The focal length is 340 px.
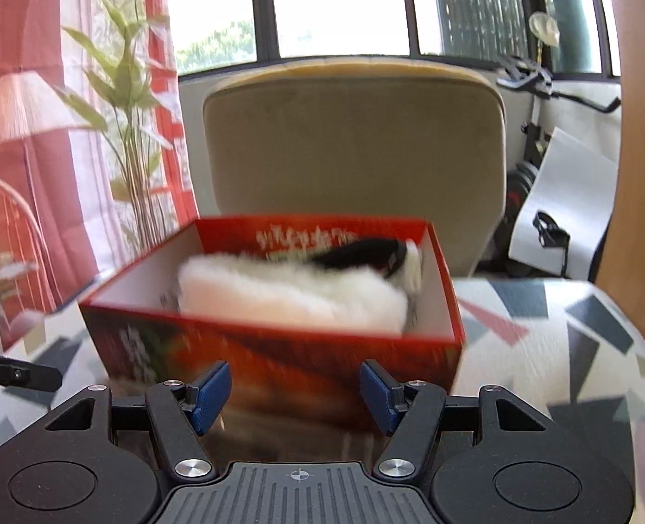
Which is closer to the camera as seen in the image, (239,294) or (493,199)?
(239,294)

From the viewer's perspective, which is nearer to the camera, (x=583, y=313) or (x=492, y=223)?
(x=583, y=313)

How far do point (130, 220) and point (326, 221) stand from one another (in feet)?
1.734

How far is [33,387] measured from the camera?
16.3 cm

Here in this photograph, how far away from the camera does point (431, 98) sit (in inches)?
14.15

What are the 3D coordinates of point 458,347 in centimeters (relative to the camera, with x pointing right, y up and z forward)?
(8.1, -4.9, 18.9)

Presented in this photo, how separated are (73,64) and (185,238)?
471mm

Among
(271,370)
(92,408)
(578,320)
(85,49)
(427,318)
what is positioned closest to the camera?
(92,408)

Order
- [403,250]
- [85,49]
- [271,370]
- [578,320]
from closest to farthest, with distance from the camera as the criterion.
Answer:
[271,370] < [403,250] < [578,320] < [85,49]

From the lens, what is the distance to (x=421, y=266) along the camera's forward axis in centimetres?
34.3

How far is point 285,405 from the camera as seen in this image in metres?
0.234

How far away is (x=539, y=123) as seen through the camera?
1.127 meters

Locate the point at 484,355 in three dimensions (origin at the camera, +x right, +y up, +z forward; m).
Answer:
(0.190, -0.104, 0.359)

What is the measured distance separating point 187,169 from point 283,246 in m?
0.615

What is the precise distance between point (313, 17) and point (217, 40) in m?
0.515

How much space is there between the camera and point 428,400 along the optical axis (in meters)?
0.083

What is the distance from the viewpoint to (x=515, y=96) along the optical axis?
4.702ft

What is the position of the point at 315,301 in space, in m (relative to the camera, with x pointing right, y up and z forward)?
(-0.005, -0.031, 0.266)

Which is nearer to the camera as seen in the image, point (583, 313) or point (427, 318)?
point (427, 318)

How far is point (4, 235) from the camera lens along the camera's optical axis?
1.242 ft

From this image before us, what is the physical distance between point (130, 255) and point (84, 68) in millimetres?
439

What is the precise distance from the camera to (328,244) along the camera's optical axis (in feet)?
1.371

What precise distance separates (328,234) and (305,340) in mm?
223
